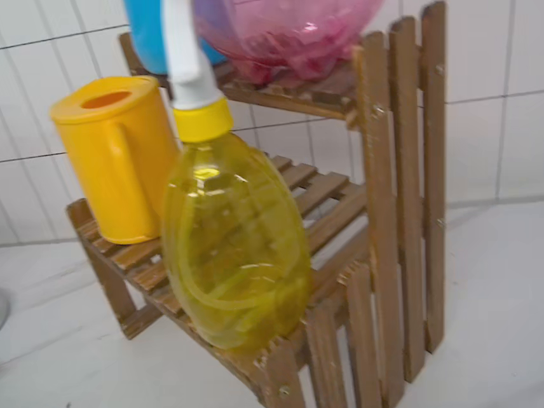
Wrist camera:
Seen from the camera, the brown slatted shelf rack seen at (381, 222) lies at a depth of 11 inches.
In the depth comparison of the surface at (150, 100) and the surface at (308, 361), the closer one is the surface at (308, 361).
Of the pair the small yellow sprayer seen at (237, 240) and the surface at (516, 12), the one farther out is the surface at (516, 12).
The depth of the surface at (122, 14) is 23 inches.
